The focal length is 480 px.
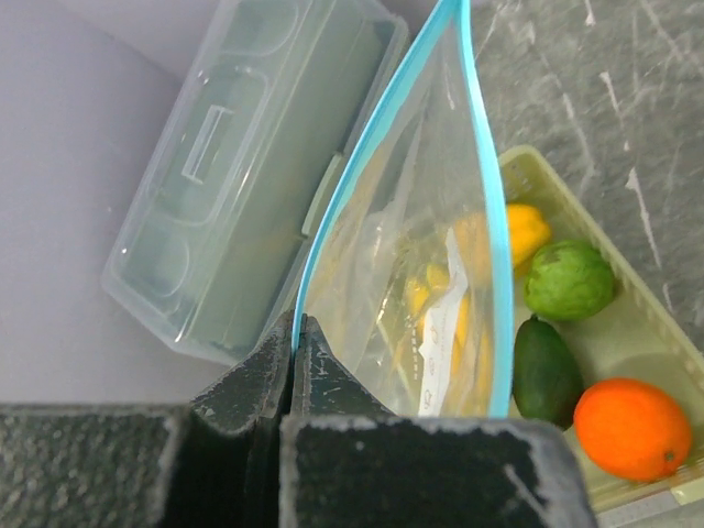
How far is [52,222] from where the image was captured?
0.52 m

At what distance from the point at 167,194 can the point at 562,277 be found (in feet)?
1.30

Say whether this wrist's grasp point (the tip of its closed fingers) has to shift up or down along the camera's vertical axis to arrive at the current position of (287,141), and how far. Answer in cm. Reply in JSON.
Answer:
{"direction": "up", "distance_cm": 13.9}

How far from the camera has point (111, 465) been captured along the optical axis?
3.1 centimetres

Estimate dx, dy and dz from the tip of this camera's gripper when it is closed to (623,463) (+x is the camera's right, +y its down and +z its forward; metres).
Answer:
(0.215, 0.128, 0.210)

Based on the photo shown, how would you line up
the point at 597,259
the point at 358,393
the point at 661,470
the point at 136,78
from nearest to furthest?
the point at 358,393 → the point at 661,470 → the point at 597,259 → the point at 136,78

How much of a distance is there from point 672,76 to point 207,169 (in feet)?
1.50

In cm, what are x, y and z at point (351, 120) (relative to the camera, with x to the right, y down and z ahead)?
(-0.2, -15.4, 51.2)

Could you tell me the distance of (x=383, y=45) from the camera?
51.2 centimetres

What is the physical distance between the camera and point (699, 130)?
44.5 cm

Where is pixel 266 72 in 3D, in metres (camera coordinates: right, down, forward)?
(-0.084, -0.188, 0.460)

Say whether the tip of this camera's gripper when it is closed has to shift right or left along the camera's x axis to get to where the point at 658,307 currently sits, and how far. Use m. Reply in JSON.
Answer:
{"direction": "right", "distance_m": 0.237}

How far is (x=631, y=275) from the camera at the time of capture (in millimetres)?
370

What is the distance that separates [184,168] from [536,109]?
1.270 feet

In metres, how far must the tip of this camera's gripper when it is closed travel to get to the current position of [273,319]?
0.37

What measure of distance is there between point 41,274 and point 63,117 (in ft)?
0.65

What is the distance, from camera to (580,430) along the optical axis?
0.38m

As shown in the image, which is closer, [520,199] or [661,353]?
[661,353]

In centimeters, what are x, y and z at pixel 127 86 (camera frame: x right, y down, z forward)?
(-31.4, -24.8, 63.9)

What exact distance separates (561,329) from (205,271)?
344 millimetres

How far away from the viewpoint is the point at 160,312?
464 millimetres

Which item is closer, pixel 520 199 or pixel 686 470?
pixel 686 470

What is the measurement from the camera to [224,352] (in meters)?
0.49

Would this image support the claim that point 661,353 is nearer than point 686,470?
No

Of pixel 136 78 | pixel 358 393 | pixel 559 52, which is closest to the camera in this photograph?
pixel 358 393

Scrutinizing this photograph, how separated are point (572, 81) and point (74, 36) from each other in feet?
1.97

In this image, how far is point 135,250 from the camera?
1.672 feet
